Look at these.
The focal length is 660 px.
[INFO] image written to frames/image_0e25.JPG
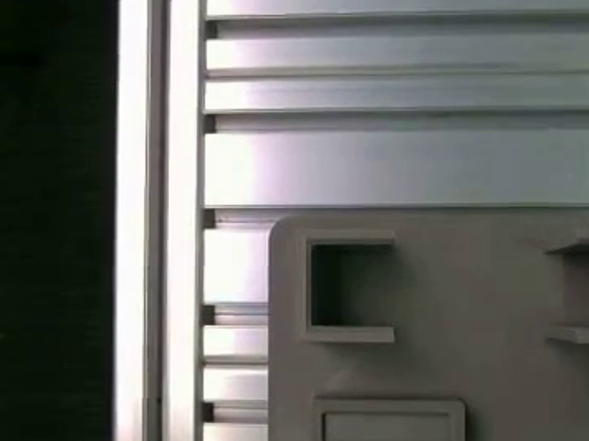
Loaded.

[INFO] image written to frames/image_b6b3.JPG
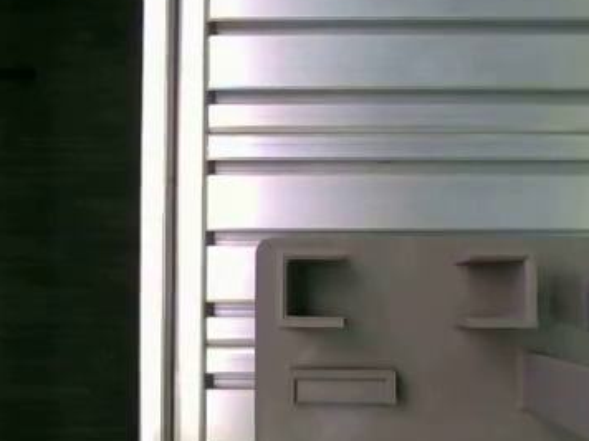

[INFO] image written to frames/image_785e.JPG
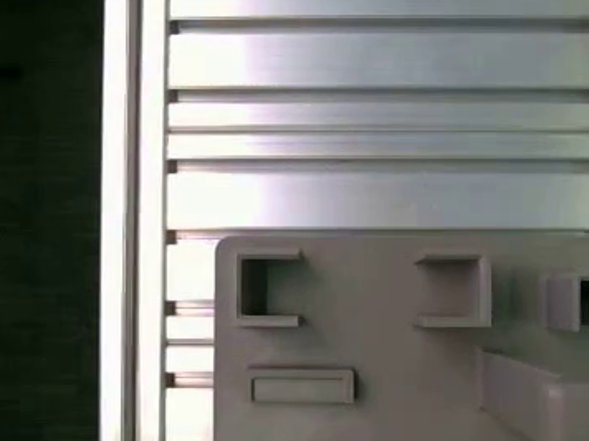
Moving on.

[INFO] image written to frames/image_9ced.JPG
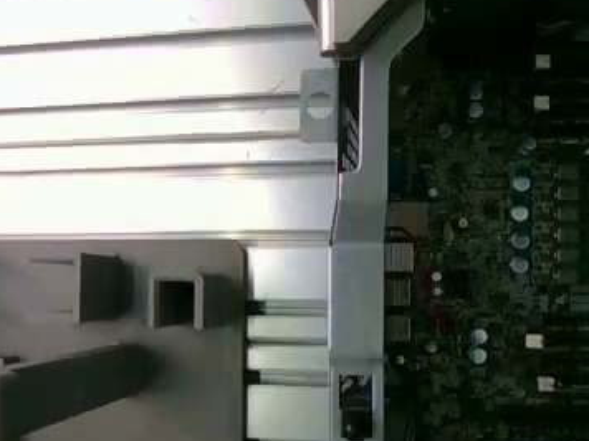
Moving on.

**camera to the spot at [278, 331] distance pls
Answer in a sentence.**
I'd say 0.369 metres.

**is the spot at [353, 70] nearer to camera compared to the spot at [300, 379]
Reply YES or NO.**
YES

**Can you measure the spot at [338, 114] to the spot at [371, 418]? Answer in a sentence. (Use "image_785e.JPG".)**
I'd say 0.168 metres.

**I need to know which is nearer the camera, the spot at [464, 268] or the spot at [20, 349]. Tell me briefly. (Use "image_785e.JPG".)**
The spot at [464, 268], I think.

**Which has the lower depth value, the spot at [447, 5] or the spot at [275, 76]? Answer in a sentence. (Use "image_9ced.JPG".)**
The spot at [447, 5] is nearer the lens.

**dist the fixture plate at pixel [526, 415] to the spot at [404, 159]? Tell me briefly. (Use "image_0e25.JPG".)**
Roughly 0.112 metres.

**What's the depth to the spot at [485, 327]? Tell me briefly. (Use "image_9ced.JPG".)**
Around 0.325 metres.

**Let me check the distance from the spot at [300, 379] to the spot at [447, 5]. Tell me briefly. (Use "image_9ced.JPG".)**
Best guess: 0.207 metres.

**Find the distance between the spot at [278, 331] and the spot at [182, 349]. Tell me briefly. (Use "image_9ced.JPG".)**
Approximately 0.057 metres.

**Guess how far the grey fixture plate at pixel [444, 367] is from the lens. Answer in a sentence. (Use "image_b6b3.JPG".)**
The grey fixture plate at pixel [444, 367] sits about 0.346 metres away.

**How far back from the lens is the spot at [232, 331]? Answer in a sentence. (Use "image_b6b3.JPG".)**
It's 0.362 metres away.

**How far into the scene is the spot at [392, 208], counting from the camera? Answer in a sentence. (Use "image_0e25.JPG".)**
Its depth is about 0.267 metres.

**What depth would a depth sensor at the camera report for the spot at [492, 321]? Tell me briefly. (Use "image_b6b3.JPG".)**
Looks like 0.310 metres.

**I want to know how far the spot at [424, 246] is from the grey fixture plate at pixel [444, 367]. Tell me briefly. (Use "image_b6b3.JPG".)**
Around 0.066 metres.

